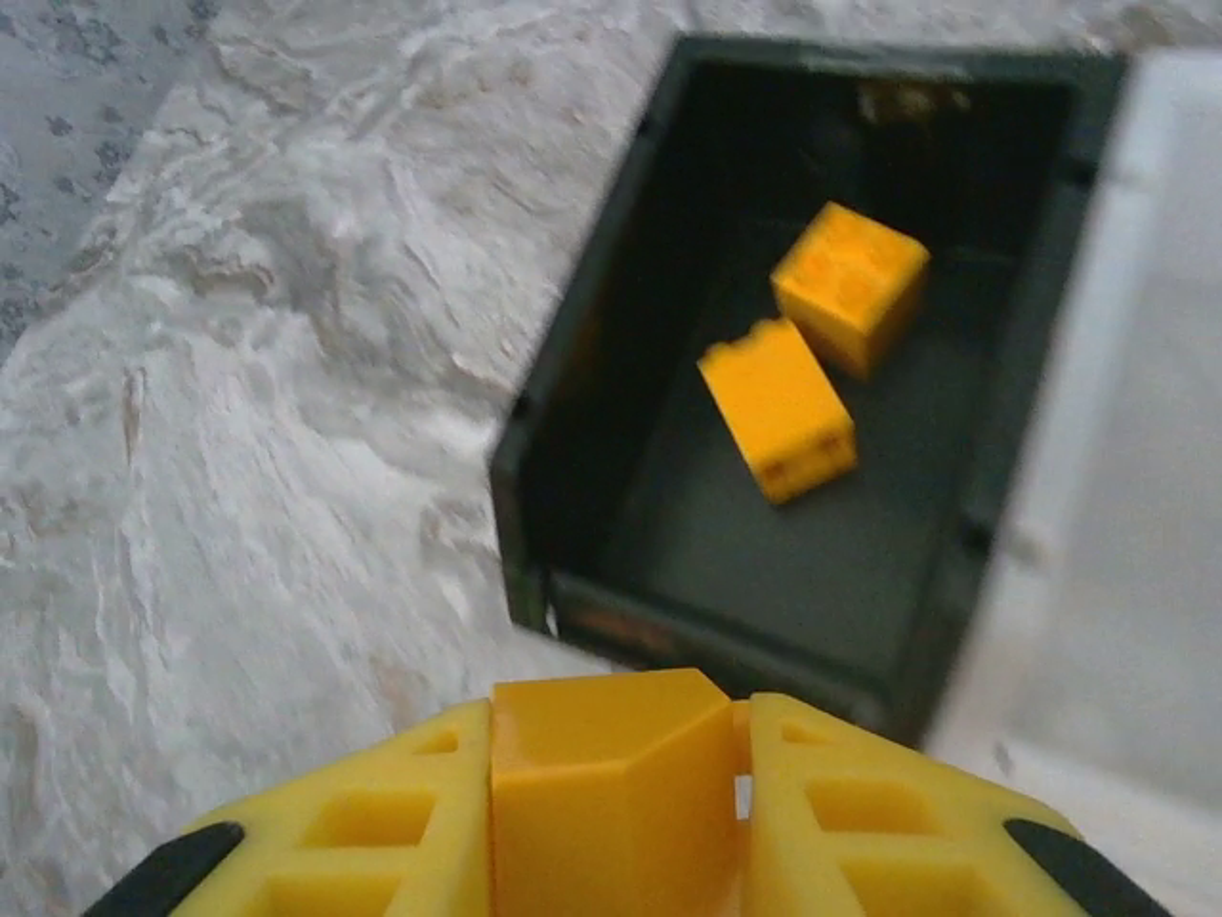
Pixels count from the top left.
(1) Is the orange-yellow lego located at <787, 419> wider than 1.9 inches in width? (yes/no)
Solution: no
(2) The spot occupied by the yellow brick located at <850, 277> is where the orange-yellow lego located at <787, 419> needs to end up; what move in the camera's left/right, up/down and forward/back directions gets it there? (Unit: inches)
Solution: right by 0.7 inches, then up by 1.6 inches, then forward by 0.0 inches
